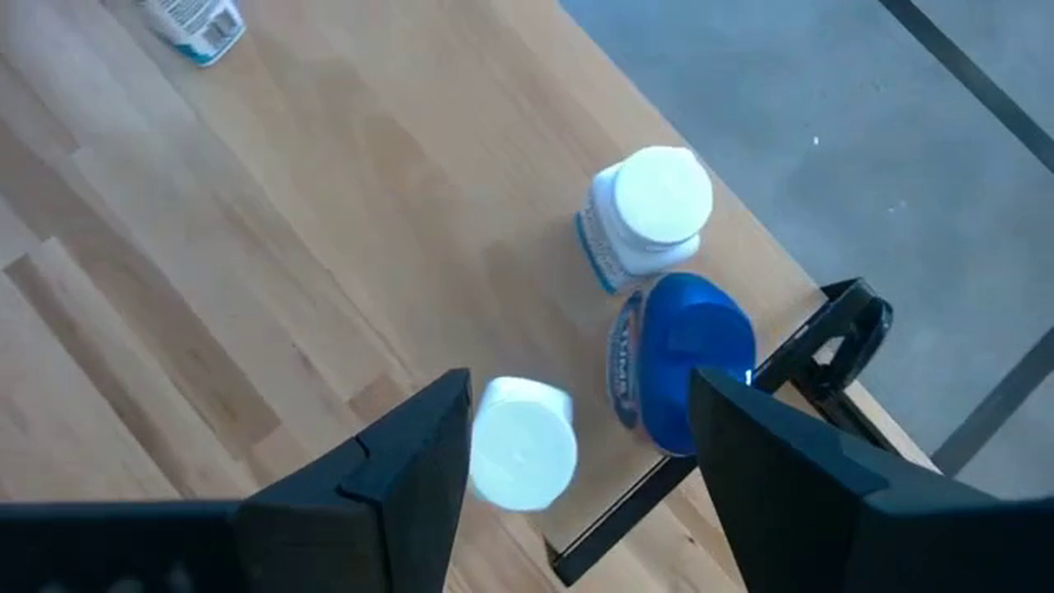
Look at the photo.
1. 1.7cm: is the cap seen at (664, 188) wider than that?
yes
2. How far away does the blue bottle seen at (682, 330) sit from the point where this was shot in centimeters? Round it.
The depth is 19cm.
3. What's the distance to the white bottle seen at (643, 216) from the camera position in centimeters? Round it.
20cm from the camera.
